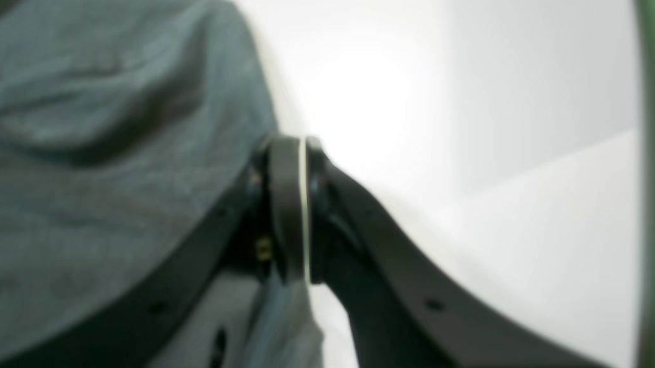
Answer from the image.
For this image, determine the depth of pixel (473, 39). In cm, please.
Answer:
About 17.9 cm from the camera.
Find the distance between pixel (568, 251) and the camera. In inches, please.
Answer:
The depth is 6.9 in.
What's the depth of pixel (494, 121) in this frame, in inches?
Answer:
Looks like 6.9 in.
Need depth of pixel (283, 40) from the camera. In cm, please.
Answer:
Close to 15.7 cm.
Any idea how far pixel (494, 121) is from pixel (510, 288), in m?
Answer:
Somewhere around 0.079 m.
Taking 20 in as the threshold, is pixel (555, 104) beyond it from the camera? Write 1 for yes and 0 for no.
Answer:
0
